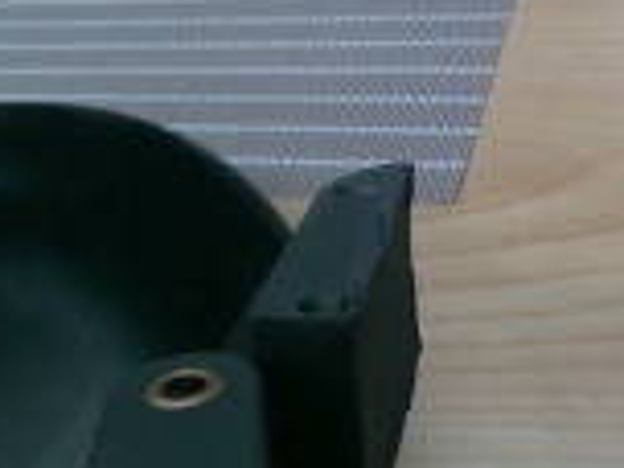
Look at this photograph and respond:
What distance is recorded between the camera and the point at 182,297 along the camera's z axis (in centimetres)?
20.1

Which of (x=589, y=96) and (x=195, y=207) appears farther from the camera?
(x=589, y=96)

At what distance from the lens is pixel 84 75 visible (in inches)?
12.33

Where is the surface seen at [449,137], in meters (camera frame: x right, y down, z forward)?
(0.038, -0.026, 0.240)

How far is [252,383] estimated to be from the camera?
0.248ft

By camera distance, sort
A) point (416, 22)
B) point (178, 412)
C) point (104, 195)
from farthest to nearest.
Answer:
point (416, 22)
point (104, 195)
point (178, 412)

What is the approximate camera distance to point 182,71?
29.8 centimetres

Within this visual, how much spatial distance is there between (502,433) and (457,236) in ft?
0.180

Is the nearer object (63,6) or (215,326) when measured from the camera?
(215,326)

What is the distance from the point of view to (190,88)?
0.955 feet

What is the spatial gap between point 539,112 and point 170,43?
5.27 inches

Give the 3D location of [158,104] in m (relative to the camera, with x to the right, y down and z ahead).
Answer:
(-0.046, -0.040, 0.291)

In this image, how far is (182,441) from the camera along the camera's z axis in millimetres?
70

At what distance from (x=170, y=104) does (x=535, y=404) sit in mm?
158

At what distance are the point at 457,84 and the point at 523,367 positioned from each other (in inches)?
3.82

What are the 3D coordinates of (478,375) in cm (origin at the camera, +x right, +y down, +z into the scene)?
(3.6, 3.1, 19.1)

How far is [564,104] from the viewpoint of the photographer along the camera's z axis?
235 mm

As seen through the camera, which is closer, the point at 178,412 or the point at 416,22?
the point at 178,412

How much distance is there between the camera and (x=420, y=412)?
7.48 inches

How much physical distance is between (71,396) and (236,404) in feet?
0.471

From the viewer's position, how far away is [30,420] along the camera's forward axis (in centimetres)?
20.9

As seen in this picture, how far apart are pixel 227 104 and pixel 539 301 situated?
125 mm

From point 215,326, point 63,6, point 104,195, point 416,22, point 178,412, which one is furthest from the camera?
point 63,6
